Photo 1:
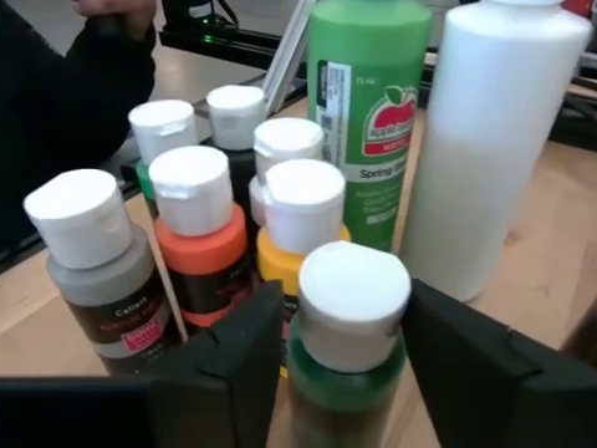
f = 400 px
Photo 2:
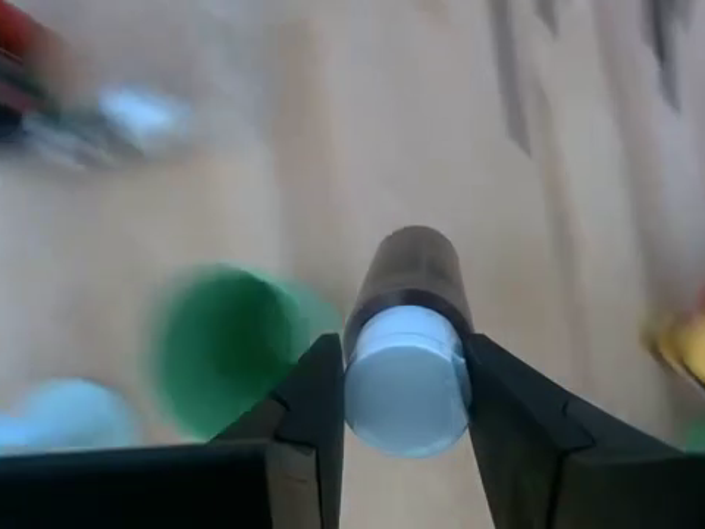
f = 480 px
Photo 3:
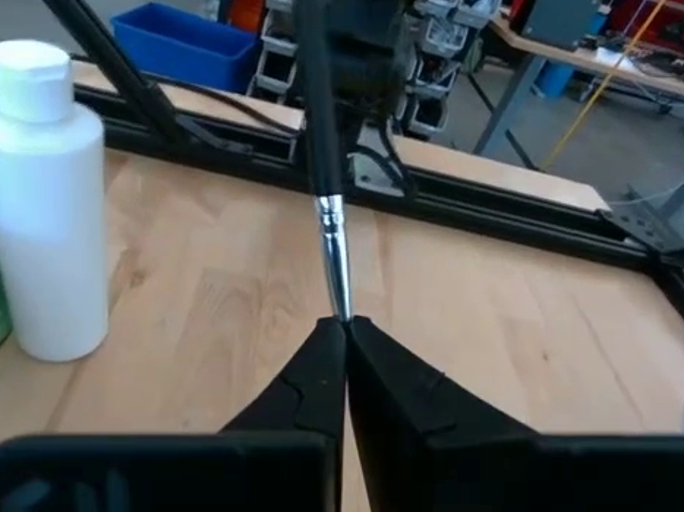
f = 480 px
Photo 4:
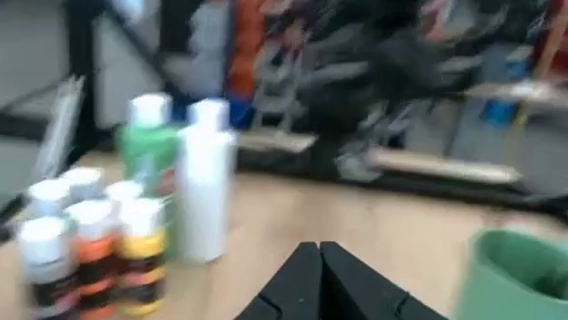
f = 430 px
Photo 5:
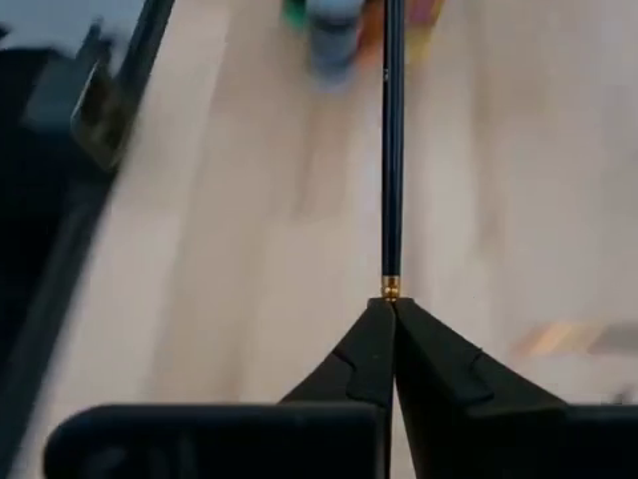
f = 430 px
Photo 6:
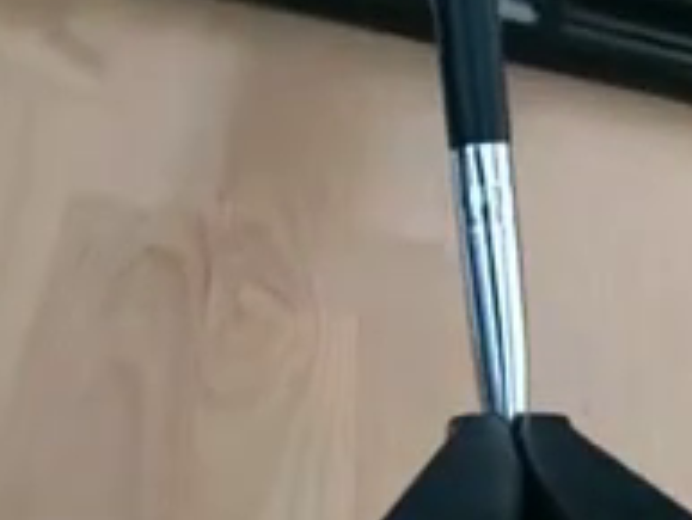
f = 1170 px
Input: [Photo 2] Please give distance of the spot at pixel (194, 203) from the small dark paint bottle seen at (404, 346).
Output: About 0.306 m.
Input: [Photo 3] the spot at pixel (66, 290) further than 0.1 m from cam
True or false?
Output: True.
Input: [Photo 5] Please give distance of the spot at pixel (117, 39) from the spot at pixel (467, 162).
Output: Roughly 0.261 m.
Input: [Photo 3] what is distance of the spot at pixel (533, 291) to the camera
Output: About 0.442 m.
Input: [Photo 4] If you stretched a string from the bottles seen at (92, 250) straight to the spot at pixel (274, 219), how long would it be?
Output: It's about 0.259 m.
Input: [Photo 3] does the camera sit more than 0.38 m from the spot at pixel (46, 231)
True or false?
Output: False.
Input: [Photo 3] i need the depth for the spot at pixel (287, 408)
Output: The camera is 0.064 m from the spot at pixel (287, 408).
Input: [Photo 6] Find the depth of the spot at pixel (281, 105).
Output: About 0.427 m.
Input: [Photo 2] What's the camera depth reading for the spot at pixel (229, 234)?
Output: 0.355 m.
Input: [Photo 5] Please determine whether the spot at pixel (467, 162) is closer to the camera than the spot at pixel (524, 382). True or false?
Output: False.
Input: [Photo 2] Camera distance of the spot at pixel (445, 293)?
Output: Looks like 0.113 m.
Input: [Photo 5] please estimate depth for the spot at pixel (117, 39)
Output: Maybe 0.318 m.
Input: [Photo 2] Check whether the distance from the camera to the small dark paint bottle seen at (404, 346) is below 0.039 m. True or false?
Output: False.
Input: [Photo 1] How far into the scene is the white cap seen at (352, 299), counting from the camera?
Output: Depth: 0.093 m.
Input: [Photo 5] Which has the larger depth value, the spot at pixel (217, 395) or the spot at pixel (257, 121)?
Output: The spot at pixel (257, 121) sits farther back.
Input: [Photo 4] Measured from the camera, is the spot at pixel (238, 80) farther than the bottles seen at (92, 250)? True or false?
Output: True.
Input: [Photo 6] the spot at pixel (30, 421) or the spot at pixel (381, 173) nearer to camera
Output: The spot at pixel (30, 421).
